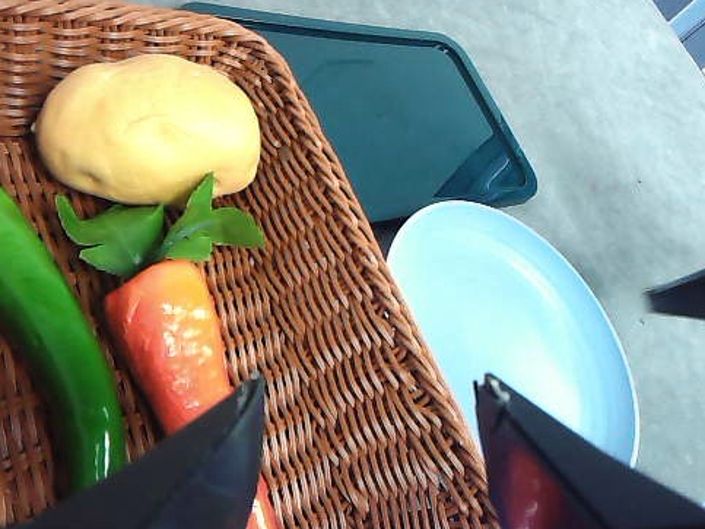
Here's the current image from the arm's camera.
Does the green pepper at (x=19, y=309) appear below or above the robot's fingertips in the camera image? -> above
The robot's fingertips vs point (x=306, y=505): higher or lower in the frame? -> higher
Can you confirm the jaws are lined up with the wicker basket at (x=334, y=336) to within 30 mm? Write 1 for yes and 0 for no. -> 0
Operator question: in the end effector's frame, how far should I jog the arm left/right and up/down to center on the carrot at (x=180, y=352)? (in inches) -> left 2.9, then down 1.9
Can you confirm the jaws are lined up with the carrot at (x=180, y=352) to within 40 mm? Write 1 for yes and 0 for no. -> 0
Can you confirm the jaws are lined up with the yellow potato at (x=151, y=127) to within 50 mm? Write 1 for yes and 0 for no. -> 0
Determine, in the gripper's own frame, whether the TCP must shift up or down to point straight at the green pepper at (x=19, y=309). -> down
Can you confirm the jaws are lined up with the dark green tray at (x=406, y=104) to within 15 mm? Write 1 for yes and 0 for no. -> 0
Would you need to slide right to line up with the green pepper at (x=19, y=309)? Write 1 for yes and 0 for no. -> 0
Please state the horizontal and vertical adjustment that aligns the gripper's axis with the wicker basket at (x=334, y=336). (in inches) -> left 0.7, then down 2.7
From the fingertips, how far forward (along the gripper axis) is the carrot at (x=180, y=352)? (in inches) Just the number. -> 4.3
